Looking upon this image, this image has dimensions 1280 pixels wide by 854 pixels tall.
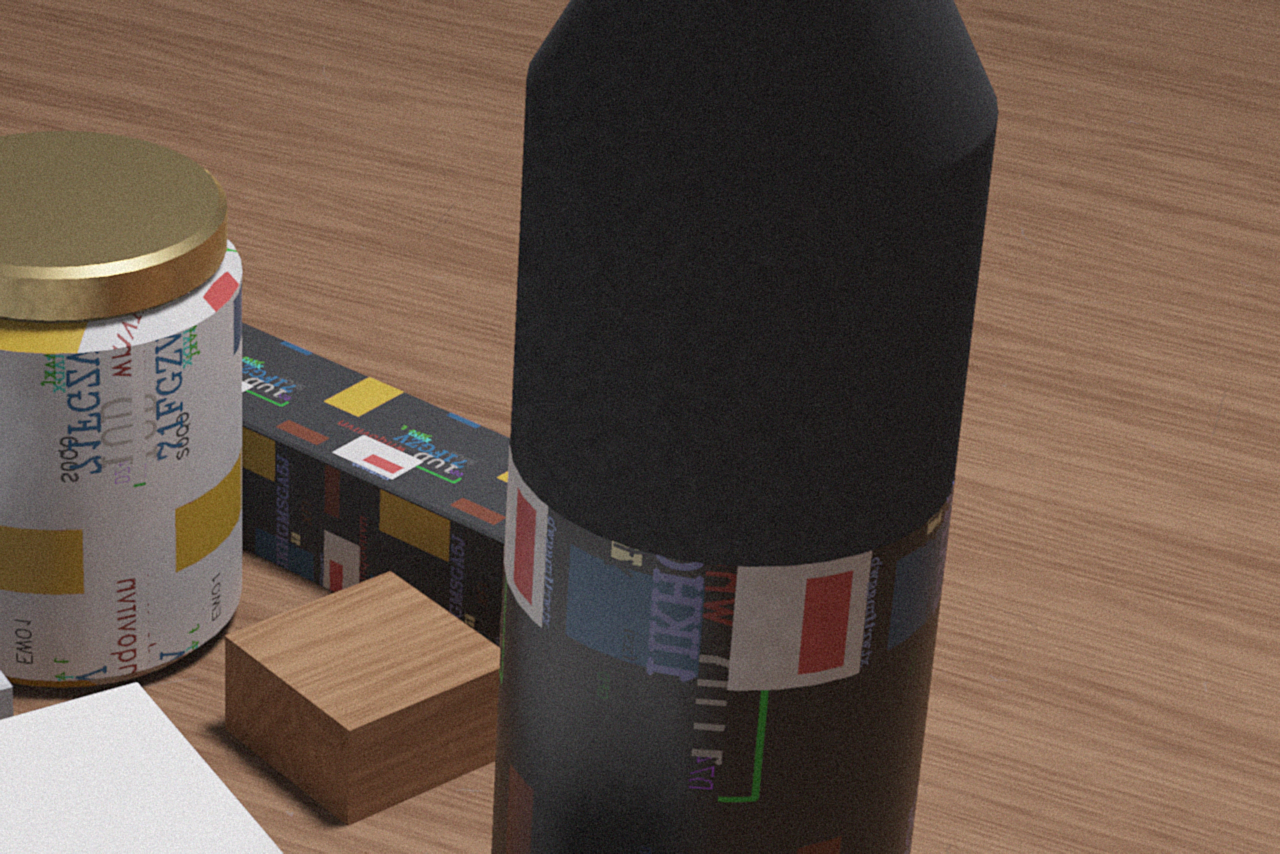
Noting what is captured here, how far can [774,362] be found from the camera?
0.603 meters

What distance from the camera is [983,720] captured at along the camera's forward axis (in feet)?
2.827

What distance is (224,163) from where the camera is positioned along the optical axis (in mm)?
1128

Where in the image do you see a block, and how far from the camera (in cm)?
(364, 696), 80.6 cm

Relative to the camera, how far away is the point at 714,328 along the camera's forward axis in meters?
0.600

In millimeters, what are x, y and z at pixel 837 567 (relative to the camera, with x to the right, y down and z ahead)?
(37, 26, 629)

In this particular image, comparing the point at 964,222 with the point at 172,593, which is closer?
the point at 964,222

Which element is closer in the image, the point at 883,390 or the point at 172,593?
the point at 883,390

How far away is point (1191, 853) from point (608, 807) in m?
0.215

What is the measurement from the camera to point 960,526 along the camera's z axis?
947 millimetres

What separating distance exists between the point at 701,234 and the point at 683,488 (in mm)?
52

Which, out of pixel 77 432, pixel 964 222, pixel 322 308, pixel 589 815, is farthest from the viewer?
pixel 322 308

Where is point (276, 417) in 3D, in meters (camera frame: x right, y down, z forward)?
(-0.097, -0.003, 0.897)

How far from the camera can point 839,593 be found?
63.2cm

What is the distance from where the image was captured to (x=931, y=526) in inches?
25.38

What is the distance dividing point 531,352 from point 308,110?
0.555m

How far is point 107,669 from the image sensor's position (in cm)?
84.4

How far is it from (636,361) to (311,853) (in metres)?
0.232
